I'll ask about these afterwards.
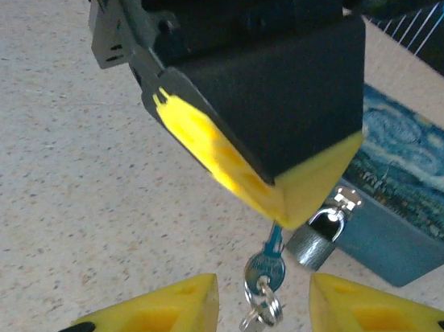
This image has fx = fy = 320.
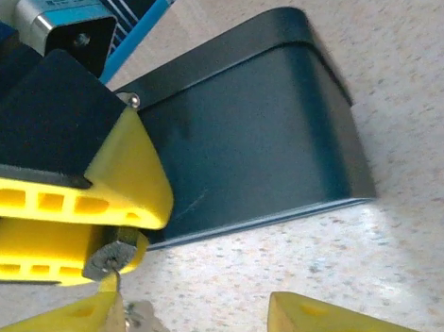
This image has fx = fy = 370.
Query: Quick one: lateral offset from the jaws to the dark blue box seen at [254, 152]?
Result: right: 2.2 centimetres
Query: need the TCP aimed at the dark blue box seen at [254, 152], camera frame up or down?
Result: up
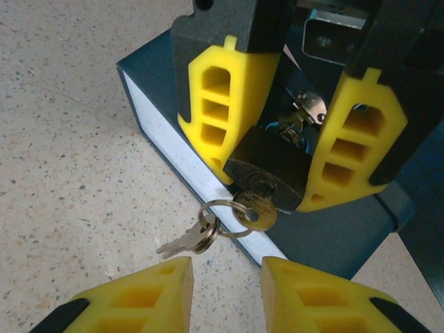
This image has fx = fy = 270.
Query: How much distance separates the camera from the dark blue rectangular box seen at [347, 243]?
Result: 14.8 centimetres
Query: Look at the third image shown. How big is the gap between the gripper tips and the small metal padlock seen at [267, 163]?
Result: 3.9 centimetres
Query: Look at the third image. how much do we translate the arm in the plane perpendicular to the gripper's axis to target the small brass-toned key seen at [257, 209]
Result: right: 1.2 centimetres, up: 1.0 centimetres
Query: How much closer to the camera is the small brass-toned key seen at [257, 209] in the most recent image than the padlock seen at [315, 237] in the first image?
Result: 13.5 centimetres
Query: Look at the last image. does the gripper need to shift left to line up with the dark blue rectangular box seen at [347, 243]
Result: nope
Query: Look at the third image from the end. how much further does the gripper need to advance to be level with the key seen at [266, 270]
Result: 1.8 centimetres
